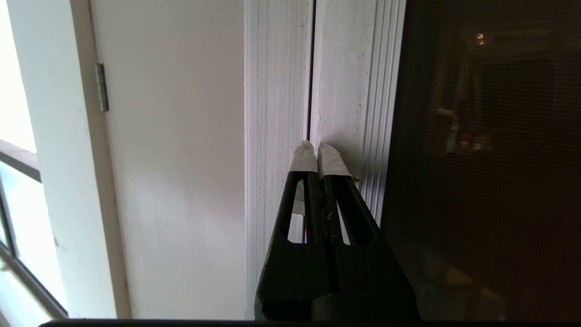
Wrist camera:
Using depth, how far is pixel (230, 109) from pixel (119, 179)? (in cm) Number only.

43.0

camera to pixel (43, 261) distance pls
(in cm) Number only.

141.8

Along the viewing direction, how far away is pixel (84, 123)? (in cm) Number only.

66.3

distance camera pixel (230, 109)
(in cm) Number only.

41.3

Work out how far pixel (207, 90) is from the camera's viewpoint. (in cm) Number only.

43.2

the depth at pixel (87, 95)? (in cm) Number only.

63.4

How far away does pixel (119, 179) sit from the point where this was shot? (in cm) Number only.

68.3

